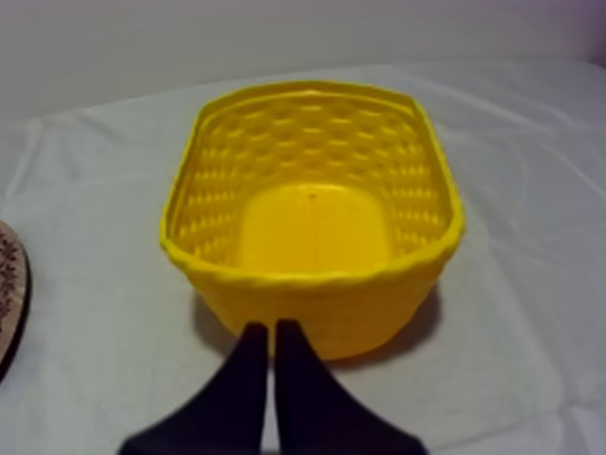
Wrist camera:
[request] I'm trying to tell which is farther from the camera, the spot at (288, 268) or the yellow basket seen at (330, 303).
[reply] The spot at (288, 268).
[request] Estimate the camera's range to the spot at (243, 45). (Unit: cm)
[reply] 60.4 cm.
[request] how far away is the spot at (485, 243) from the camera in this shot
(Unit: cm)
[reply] 39.1 cm.
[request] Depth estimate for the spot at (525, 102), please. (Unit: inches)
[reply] 23.0 in.
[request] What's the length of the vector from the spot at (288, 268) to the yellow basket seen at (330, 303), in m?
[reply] 0.129 m.
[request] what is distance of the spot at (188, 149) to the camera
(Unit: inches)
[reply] 12.6 in.
